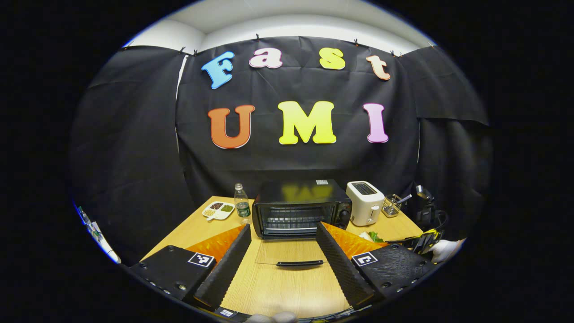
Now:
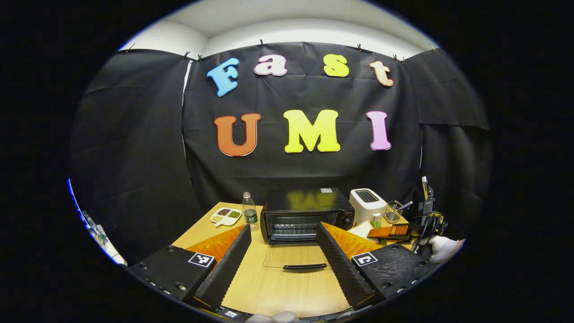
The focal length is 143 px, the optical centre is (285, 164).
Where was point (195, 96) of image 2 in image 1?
[189, 89]
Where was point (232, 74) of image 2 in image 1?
[227, 67]
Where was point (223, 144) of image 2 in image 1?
[217, 136]
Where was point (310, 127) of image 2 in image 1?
[305, 119]
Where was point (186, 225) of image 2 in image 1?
[180, 220]
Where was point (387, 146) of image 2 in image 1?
[384, 139]
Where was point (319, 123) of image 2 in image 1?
[315, 114]
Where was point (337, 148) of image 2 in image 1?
[333, 140]
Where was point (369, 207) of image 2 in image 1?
[367, 200]
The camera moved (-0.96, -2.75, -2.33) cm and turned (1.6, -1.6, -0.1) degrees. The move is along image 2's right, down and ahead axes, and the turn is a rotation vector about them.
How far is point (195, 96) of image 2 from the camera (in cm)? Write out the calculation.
In image 1: (189, 89)
Lens distortion: too large to triangulate
Depth by eye ≈ 72.6 cm
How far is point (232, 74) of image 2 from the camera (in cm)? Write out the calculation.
In image 1: (227, 67)
Lens distortion: too large to triangulate
Depth by eye ≈ 72.8 cm
